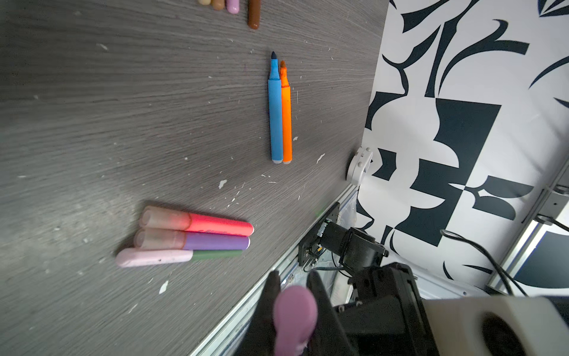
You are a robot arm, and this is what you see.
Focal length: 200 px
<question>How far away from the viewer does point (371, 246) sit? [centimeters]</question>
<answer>41.9</answer>
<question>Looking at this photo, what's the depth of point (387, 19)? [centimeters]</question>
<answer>55.6</answer>
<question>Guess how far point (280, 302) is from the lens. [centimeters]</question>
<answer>7.0</answer>
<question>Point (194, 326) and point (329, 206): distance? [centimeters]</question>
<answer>37.9</answer>
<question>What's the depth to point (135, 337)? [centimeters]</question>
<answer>18.2</answer>
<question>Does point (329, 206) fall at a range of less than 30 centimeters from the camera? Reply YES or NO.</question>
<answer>NO</answer>
